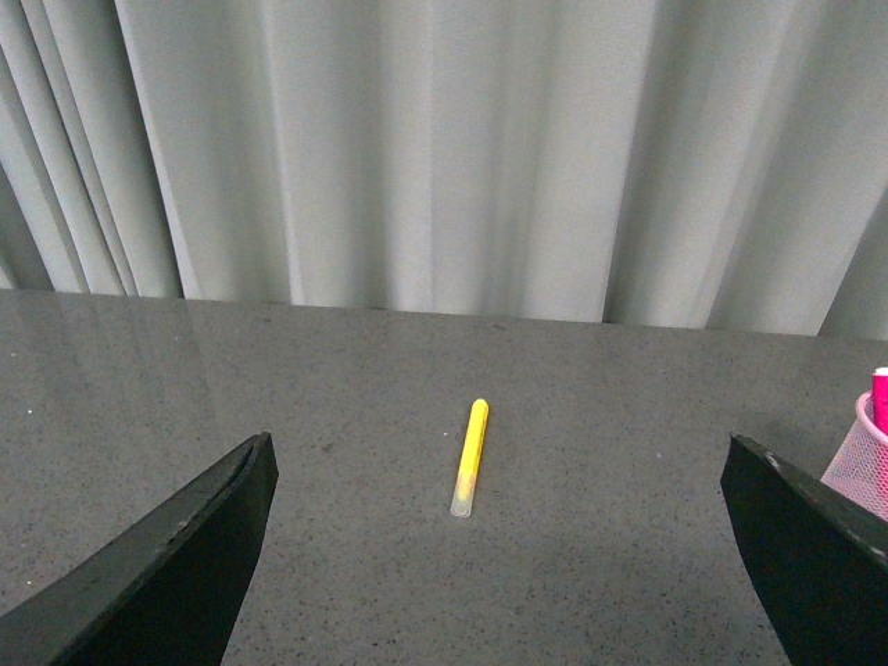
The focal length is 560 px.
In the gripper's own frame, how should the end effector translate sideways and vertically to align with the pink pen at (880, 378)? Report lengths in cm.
30.5 cm to the right, 15.1 cm down
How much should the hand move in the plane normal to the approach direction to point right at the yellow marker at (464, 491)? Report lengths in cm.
0.7 cm to the right, 25.0 cm down
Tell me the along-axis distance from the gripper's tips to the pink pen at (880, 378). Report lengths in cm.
25.0 cm
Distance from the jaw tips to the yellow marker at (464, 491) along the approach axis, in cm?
23.9 cm
